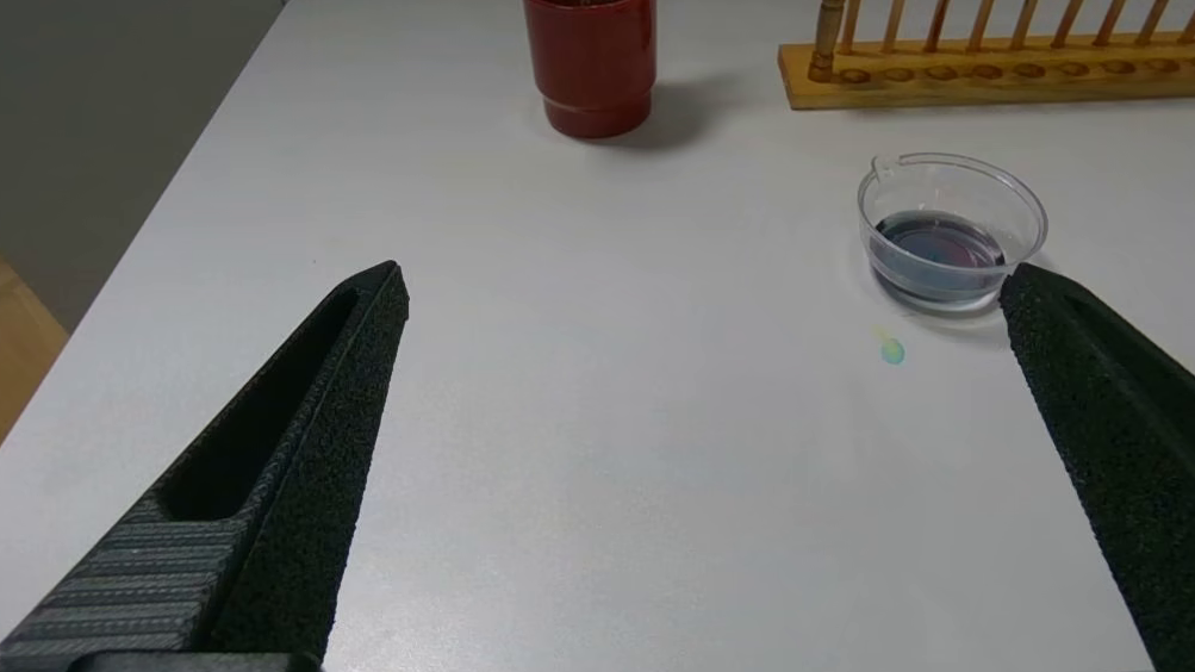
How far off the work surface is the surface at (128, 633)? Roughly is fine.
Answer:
22 centimetres
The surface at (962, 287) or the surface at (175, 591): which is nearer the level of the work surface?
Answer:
the surface at (962, 287)
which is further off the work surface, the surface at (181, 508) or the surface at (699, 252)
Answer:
the surface at (181, 508)
